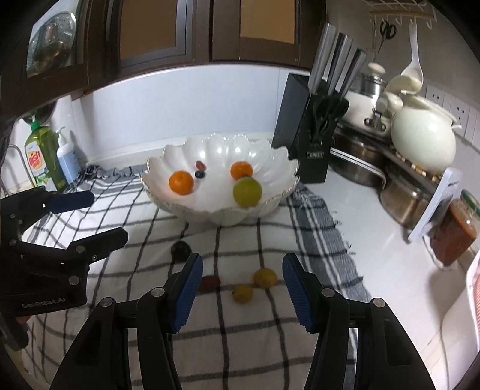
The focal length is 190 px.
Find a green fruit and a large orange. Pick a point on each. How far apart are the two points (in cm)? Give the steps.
Green fruit: at (247, 190), depth ≈ 28.5 cm
Large orange: at (180, 182), depth ≈ 31.5 cm
Gap across the image ≈ 11.9 cm
Depth gap = 31.5 − 28.5 = 3.0 cm
Total distance = √(gap across the image² + depth gap²) = √(11.9² + 3.0²) = 12.3 cm
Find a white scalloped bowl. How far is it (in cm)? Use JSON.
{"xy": [210, 202], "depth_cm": 32.2}
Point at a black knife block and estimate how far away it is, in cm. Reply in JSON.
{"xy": [295, 122], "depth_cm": 31.8}
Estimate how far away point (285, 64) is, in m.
0.417
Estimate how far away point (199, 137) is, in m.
0.464
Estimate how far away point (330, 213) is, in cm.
31.1
